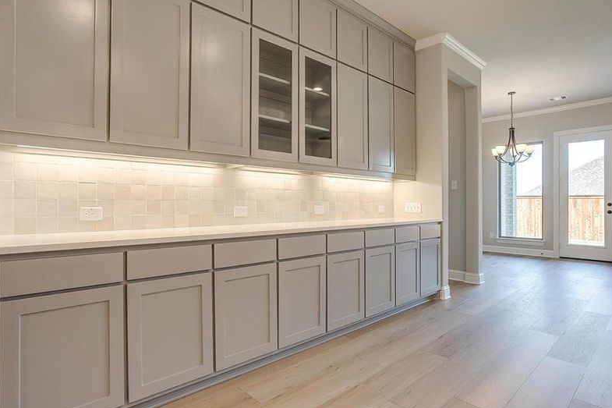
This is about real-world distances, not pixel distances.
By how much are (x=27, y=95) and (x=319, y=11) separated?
2300mm

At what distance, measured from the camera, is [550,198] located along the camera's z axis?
684 centimetres

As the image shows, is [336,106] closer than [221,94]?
No

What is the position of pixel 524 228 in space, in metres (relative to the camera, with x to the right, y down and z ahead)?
(4.50, 0.50, 7.20)

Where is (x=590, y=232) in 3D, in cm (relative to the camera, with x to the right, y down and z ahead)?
(527, 52, 649)

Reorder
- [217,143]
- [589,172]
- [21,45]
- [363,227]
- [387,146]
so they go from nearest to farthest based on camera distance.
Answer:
[21,45] → [217,143] → [363,227] → [387,146] → [589,172]

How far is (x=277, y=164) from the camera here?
8.80 feet

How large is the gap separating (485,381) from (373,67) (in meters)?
2.90

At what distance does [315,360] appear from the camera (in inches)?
93.9

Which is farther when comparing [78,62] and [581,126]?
[581,126]

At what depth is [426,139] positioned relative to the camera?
4.09 metres

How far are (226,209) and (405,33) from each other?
290 cm

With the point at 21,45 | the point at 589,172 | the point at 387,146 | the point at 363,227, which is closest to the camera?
the point at 21,45

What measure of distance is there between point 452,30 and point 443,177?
5.28 ft

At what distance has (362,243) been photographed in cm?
293

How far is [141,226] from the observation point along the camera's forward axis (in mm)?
2214

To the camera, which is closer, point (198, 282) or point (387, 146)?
point (198, 282)

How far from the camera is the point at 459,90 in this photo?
15.9ft

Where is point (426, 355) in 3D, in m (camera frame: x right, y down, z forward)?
(0.87, 1.09, 2.46)

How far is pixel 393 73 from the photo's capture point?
3829 millimetres

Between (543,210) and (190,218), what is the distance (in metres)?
7.13

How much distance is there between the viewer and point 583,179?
654 cm

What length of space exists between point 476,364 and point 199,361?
181 centimetres
